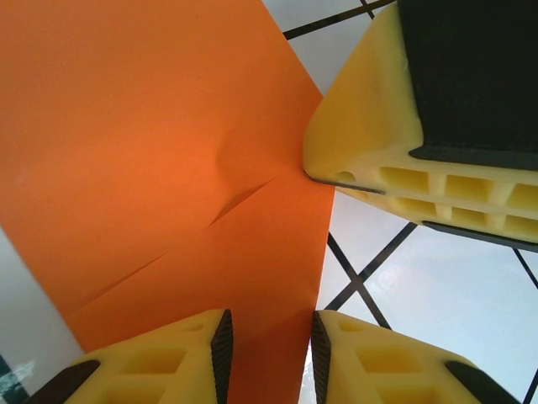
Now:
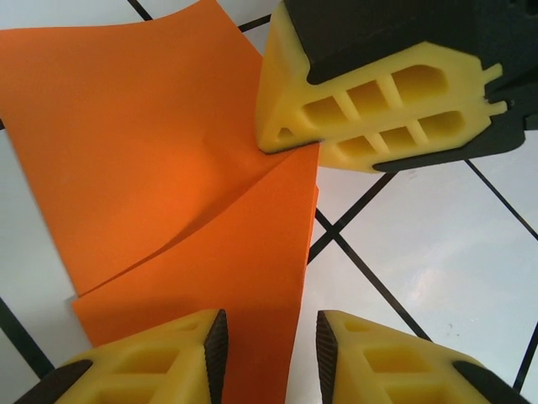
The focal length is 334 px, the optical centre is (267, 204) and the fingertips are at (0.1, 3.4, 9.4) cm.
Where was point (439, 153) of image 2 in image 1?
[505, 238]
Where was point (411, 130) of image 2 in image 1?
[490, 217]
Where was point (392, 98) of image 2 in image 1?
[497, 197]
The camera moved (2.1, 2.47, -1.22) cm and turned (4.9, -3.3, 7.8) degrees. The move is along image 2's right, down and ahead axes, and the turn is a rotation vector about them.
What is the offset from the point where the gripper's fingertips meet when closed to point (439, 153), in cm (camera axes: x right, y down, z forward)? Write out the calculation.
Match in image 1: (505, 238)
Lens distortion: small
Corrected for the turn = (505, 238) rotated by (-4.9, 3.3, -7.8) degrees = (542, 233)
Parallax in x = 542 − 439 = 103 px
Pixels from centre = 542 − 267 = 275 px
Depth = (focal length × move right − pixels from centre × move ahead) / parallax = (334 × 2.1 − 275 × (-1.22)) / 103 = (701.4 − (-335.5)) / 103 = 1036.9 / 103 = 10.1 cm
Right of the camera = (x − centre x) × depth / focal length = (439 − 267) × 10.1 / 334 = 5.2 cm
Down from the camera = (y − centre y) × depth / focal length = (153 − 204) × 10.1 / 334 = -1.5 cm
Offset = (right, down, depth) − fingertips = (5.2, -1.5, 10.1) − (0.1, 3.4, 9.4) = (5.1, -4.9, 0.7) cm
Would closing now pinch that exact spot? no
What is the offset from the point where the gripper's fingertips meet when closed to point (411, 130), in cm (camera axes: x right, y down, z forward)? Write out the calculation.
Match in image 1: (490, 217)
Lens distortion: small
Corrected for the turn = (490, 217) rotated by (-4.9, 3.3, -7.8) degrees = (521, 214)
Parallax in x = 521 − 411 = 110 px
Pixels from centre = 521 − 267 = 254 px
Depth = (focal length × move right − pixels from centre × move ahead) / parallax = (334 × 2.1 − 254 × (-1.22)) / 110 = (701.4 − (-309.88)) / 110 = 1011.28 / 110 = 9.2 cm
Right of the camera = (x − centre x) × depth / focal length = (411 − 267) × 9.2 / 334 = 4.0 cm
Down from the camera = (y − centre y) × depth / focal length = (130 − 204) × 9.2 / 334 = -2.0 cm
Offset = (right, down, depth) − fingertips = (4.0, -2.0, 9.2) − (0.1, 3.4, 9.4) = (3.9, -5.4, -0.2) cm
Would closing now pinch that exact spot? no
